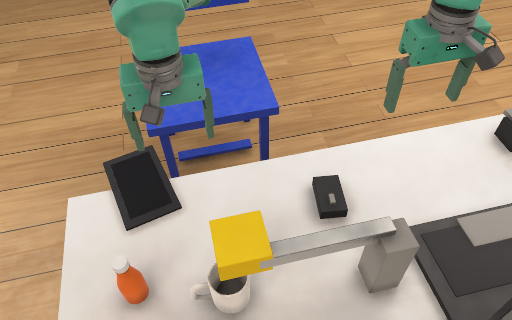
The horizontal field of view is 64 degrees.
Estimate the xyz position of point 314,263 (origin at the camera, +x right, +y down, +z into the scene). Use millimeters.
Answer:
(120, 212, 843)

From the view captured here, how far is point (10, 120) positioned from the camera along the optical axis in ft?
7.37

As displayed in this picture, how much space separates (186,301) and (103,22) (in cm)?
260.4

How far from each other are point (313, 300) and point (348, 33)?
2278 millimetres

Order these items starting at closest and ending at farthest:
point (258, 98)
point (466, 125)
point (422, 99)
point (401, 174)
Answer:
point (401, 174), point (466, 125), point (258, 98), point (422, 99)

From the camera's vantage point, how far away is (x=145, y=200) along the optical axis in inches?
37.24

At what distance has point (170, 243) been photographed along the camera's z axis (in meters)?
0.88

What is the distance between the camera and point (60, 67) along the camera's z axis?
255.3cm

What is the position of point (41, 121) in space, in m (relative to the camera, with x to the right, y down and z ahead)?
(-1.164, -0.209, 2.234)

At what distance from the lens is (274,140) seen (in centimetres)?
209.6

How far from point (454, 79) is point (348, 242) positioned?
1.056ft

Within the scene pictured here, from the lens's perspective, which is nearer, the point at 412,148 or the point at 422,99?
the point at 412,148

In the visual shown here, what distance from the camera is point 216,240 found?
0.67m

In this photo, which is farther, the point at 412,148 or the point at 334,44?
the point at 334,44

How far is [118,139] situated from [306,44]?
1.32m

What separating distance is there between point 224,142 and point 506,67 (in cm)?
174.3

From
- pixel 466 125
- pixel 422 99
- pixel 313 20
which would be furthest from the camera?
pixel 313 20

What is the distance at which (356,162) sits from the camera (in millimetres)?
1018

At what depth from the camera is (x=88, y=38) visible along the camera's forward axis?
9.052 feet

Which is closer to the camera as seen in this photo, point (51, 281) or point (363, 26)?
point (51, 281)

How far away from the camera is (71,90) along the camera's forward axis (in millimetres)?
2402

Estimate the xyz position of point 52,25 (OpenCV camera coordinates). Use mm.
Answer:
(-1423, -941, 2879)

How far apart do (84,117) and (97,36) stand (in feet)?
2.65
